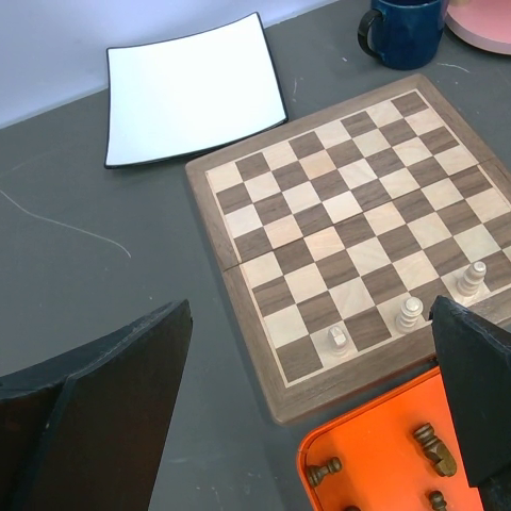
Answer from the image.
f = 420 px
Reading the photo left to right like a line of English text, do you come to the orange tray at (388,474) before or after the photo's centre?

after

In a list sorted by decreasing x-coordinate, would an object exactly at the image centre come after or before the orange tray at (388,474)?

after

